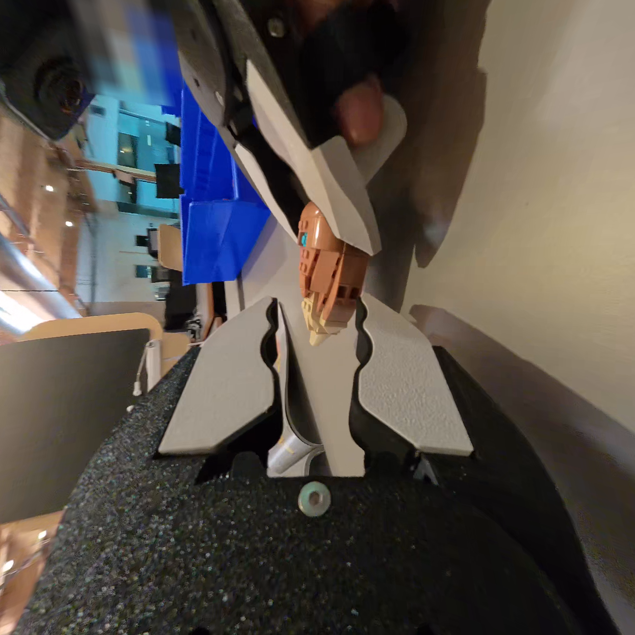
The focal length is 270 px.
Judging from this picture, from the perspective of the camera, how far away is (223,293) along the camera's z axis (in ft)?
6.207

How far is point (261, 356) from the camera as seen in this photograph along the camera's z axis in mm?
89

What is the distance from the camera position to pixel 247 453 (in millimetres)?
60

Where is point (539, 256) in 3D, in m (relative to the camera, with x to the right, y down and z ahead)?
(0.084, -0.023, 0.101)

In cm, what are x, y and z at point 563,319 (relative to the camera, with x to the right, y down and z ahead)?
(8.8, 0.1, 9.5)

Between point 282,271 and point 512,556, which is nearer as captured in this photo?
point 512,556

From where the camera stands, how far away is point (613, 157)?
8.4cm

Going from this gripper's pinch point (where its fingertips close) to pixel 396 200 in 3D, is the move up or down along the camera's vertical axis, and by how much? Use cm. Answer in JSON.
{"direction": "up", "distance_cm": 6.3}

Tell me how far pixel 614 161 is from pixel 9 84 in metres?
0.202

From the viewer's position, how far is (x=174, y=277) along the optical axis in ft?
8.351

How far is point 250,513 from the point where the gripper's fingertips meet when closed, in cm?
10.7

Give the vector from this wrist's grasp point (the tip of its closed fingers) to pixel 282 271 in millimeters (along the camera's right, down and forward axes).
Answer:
(-44, -50, 195)

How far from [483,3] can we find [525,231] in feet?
0.343

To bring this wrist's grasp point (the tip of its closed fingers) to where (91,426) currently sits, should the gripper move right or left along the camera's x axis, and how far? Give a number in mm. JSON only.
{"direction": "left", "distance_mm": 391}

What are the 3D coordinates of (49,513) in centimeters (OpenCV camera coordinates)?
(-41.9, 30.7, 41.6)

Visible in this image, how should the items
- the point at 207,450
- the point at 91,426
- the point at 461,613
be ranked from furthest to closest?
the point at 91,426
the point at 207,450
the point at 461,613

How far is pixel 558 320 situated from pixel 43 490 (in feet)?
2.221

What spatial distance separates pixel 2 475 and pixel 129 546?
0.642m

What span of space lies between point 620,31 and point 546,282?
0.077m

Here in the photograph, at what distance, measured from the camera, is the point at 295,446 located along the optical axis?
0.262 meters

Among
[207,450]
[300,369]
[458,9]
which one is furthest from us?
[300,369]

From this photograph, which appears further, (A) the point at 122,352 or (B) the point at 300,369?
(A) the point at 122,352

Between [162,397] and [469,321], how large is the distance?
0.416 feet

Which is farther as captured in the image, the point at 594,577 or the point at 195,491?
the point at 594,577

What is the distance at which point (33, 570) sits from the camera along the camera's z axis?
3.842 m

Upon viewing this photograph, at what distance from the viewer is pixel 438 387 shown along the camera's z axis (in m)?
0.078

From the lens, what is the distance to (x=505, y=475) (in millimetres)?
57
